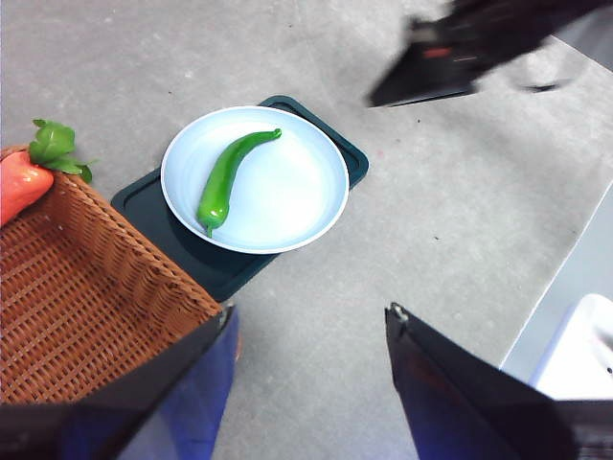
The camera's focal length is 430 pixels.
The plate near (287, 201) — depth? Tell me briefly.
It's roughly 19.1 inches from the lens.

what is distance of pixel (470, 34) to the camera
Tell me briefly.
12.9 inches from the camera.

Taking the basket near (86, 287) as the closer one, how much farther is pixel (483, 182)? Tell me briefly.
Approximately 6.7 inches.

How far is it from pixel (483, 182) over to the plate near (287, 201)? Tell me briefly.
~10.2 inches

Can you tell how far pixel (536, 381) is from the camera? Tell me briefly.
It's about 16.9 inches away.

camera to pixel (480, 336) distance pls
Tell me briefly.
About 17.6 inches.

